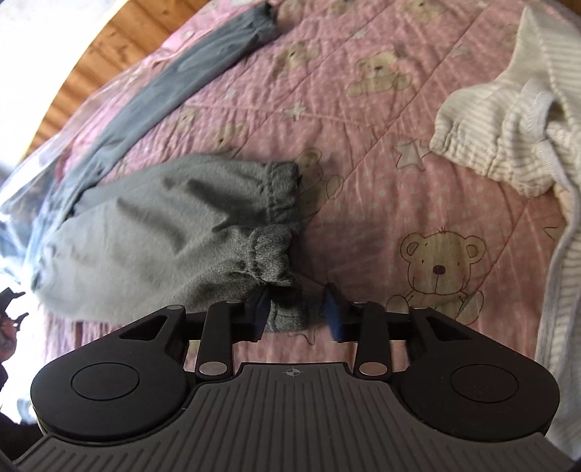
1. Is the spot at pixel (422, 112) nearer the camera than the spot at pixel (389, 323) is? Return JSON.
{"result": false}
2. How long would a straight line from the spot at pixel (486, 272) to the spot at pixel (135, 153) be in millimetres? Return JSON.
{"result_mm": 488}
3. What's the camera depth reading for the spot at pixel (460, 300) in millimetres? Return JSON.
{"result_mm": 131}
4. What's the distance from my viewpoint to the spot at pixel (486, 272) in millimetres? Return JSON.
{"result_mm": 127}
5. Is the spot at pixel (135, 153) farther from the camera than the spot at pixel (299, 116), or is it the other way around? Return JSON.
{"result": "spot at pixel (135, 153)"}
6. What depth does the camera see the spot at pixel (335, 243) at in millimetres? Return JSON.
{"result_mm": 178}
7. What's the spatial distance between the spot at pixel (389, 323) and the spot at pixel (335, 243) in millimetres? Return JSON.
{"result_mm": 98}
